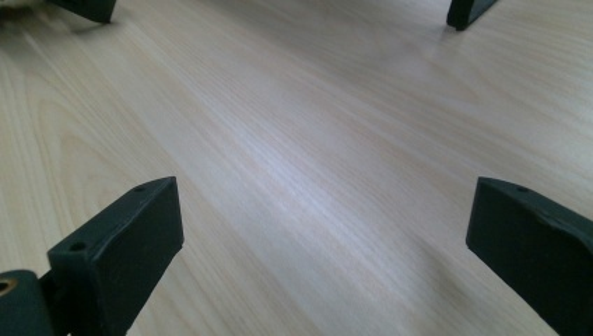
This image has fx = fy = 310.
**Which of the two, the spot at pixel column 449, row 143 or the spot at pixel column 118, row 121, is further from the camera?**
the spot at pixel column 118, row 121

**Please report the distance between the lens and the spot at pixel column 262, row 111. Roughly is fine.**
183 mm

**dist the spot at pixel column 262, row 111 to the spot at pixel column 301, row 56? Roughly is fine.**
52 mm

